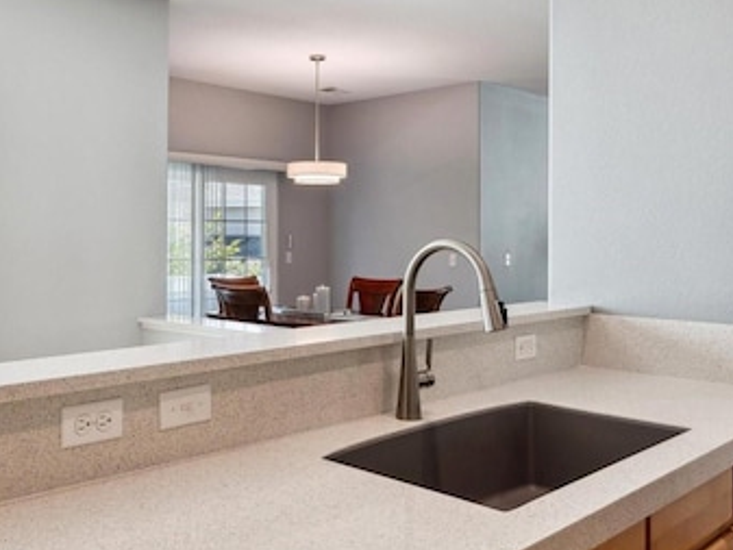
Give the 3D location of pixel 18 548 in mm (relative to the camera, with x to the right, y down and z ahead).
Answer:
(-471, 368, 1052)

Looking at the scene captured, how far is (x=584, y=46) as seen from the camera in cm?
254

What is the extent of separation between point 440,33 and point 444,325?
3.80 metres

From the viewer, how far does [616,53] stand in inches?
97.2

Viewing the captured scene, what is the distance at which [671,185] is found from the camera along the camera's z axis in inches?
93.2

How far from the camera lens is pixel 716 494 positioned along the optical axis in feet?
5.44

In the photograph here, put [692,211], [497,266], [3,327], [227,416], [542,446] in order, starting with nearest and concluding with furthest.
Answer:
[227,416] → [542,446] → [692,211] → [3,327] → [497,266]

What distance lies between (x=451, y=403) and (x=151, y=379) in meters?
0.82

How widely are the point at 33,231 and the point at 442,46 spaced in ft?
10.6

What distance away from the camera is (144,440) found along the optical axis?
1.39m

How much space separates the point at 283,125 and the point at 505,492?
6.00 metres

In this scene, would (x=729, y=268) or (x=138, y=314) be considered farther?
(x=138, y=314)

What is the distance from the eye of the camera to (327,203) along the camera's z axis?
7918 mm

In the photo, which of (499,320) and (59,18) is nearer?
(499,320)

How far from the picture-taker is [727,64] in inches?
88.7

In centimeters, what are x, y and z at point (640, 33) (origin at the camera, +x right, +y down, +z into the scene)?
(83, -74, 241)

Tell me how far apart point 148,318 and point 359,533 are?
331 cm

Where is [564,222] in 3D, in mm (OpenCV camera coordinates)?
(638, -175, 2606)

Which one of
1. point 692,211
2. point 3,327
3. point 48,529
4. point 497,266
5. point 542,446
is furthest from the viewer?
point 497,266

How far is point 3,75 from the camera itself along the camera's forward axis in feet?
11.8

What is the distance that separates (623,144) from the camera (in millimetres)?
2461

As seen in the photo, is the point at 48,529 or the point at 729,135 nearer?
the point at 48,529

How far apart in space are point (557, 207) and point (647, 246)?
1.07 ft
